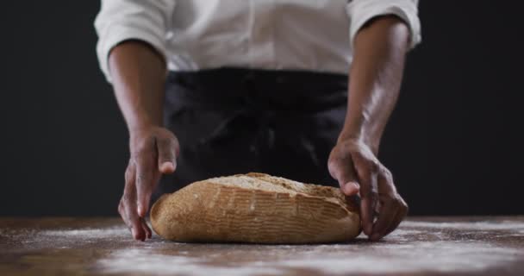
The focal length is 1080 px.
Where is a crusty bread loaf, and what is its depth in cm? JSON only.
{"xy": [256, 212], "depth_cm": 155.1}
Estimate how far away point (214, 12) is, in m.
1.999
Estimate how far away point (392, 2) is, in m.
1.915
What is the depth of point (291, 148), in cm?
201.1
